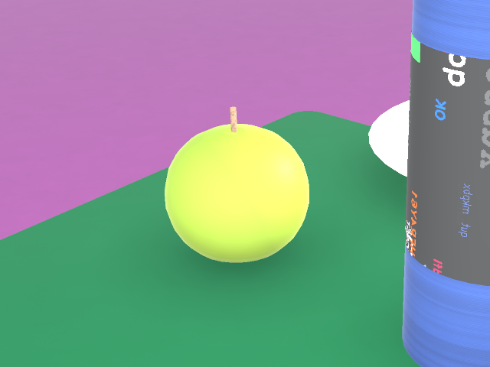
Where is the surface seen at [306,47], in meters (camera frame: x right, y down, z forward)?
(0.191, -0.420, 3.115)

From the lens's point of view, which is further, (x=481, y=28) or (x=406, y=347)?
(x=406, y=347)

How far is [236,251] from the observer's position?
1.319 feet

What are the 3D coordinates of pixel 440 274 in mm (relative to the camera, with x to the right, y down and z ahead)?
(64, 30, 329)

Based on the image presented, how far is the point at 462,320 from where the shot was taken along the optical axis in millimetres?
330

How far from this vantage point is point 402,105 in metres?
0.528

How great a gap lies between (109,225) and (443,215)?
0.614ft

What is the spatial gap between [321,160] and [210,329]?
0.164 metres

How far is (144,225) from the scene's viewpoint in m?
0.459

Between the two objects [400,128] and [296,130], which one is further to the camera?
[296,130]

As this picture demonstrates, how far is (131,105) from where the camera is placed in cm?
269.8

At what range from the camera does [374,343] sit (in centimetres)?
36.5

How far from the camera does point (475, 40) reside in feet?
0.955

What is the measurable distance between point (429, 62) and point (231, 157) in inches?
4.38

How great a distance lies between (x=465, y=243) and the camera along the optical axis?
318mm

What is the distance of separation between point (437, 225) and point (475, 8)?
7.3 cm

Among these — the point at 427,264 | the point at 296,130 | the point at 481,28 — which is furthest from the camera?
the point at 296,130

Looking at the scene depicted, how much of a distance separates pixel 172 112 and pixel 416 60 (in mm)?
2342

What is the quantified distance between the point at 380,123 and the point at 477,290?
195mm

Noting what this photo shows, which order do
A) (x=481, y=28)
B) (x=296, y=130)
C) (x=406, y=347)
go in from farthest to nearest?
(x=296, y=130) → (x=406, y=347) → (x=481, y=28)

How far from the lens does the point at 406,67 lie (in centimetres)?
290.2

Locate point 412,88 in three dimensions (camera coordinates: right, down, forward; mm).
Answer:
(53, -30, 322)

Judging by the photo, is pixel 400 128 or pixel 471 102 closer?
pixel 471 102
